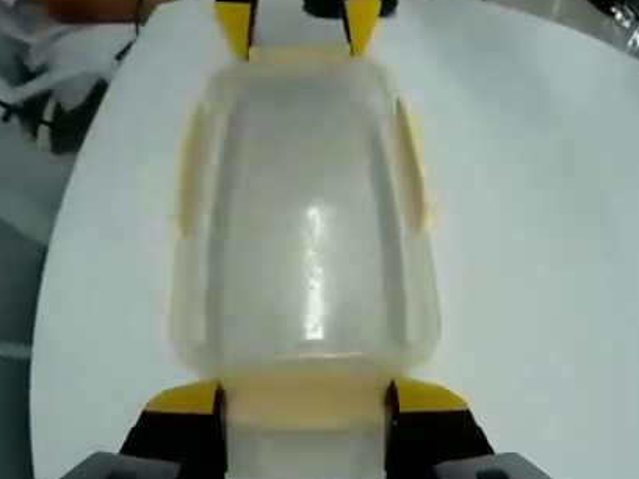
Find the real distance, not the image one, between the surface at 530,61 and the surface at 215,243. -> The distance is about 37.2 cm.
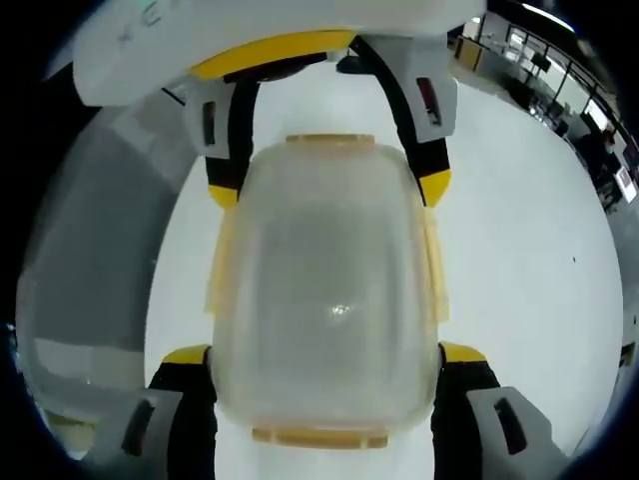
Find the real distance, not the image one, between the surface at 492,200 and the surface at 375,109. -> The distance is about 20.9 cm.
